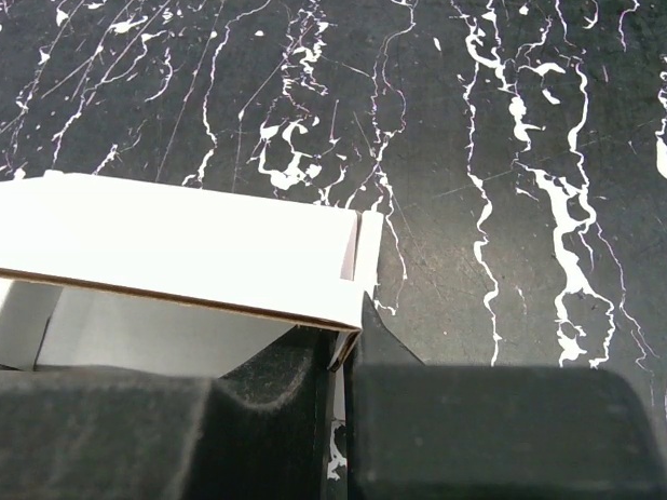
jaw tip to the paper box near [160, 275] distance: 6 centimeters
